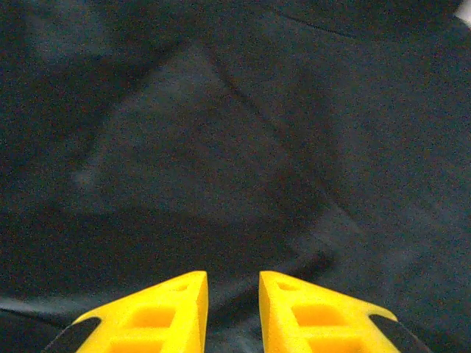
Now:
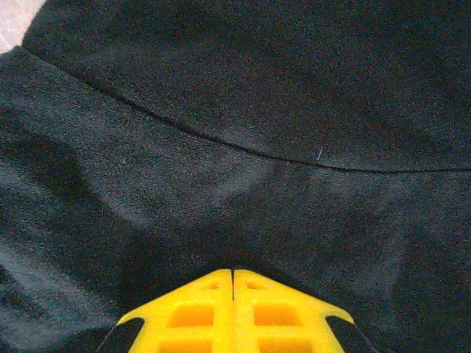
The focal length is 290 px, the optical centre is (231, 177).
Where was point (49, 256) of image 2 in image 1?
out of view
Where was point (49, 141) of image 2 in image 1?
out of view
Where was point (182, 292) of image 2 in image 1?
on the gripper
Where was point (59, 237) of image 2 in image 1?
out of view
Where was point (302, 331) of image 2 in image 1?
on the gripper
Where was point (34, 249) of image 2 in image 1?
out of view
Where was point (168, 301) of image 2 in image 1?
on the gripper
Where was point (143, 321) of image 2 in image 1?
on the gripper
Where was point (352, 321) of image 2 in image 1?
on the gripper
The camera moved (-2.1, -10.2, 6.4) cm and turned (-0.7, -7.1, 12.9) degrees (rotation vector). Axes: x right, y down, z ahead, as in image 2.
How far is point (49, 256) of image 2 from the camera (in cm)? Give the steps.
In image 1: out of view, so can't triangulate
Depth by eye: about 8.6 cm
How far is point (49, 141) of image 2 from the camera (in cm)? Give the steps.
In image 1: out of view, so can't triangulate
Depth by eye: about 8.9 cm
